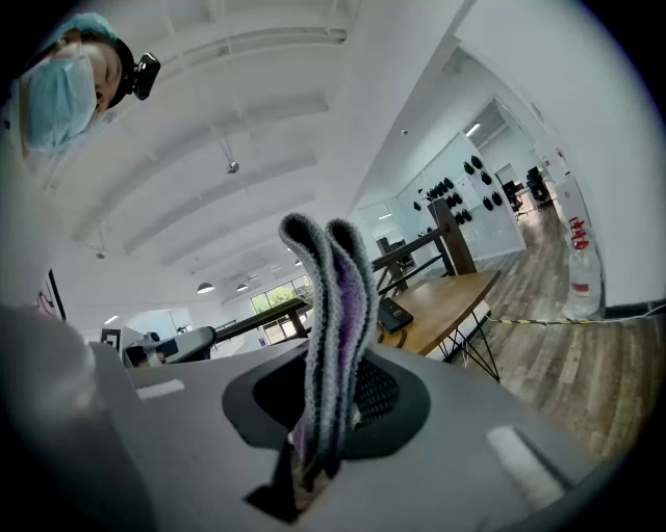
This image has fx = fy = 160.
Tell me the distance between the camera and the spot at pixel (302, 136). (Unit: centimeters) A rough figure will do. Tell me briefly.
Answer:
Roughly 304 cm.
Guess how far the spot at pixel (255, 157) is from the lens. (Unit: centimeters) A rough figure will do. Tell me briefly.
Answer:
Somewhere near 308 cm.
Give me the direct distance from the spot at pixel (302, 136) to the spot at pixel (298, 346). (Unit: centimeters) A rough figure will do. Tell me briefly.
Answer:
It comes to 427 cm.
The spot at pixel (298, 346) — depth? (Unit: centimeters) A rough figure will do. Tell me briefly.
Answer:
9 cm.
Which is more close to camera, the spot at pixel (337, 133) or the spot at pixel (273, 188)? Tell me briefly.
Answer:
That's the spot at pixel (337, 133).
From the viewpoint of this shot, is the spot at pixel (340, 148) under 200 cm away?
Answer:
No
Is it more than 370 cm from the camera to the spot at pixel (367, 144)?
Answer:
No
